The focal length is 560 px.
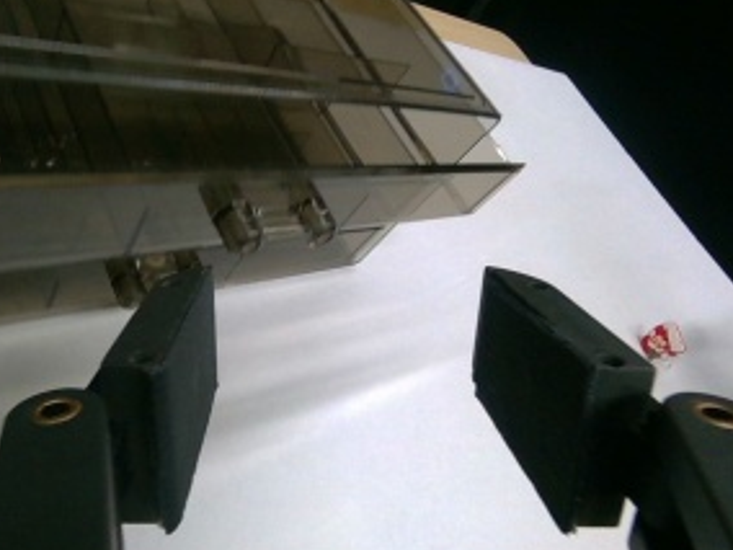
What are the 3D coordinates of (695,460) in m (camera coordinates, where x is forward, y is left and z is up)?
(0.064, -0.035, -0.020)

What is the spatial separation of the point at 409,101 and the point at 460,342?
0.163 meters

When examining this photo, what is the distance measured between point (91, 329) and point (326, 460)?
0.104m

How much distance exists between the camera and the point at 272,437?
21.4 centimetres

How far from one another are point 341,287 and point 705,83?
1.264 m

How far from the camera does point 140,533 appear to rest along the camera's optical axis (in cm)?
16.8

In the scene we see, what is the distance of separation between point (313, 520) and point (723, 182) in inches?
48.88

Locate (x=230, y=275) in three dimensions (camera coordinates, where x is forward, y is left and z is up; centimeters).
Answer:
(23.2, 5.7, 0.0)

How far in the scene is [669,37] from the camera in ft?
4.320

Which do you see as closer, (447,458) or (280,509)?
(280,509)

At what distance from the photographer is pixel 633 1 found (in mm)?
1392

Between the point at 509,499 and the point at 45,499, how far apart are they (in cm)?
25.5

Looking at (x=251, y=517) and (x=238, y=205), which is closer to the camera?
(x=238, y=205)

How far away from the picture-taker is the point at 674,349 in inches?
16.52

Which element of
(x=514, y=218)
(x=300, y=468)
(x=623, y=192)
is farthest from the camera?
(x=623, y=192)

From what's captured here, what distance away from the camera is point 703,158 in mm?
1220

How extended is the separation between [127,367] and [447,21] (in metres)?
0.665

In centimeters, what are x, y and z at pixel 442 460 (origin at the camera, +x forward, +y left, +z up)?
(25.9, -3.3, -8.4)

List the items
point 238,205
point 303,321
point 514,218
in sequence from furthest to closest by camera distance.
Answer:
point 514,218 > point 303,321 > point 238,205

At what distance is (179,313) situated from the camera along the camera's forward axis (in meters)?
0.081

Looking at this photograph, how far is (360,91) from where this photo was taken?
171 mm

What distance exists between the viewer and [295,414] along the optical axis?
22.6cm
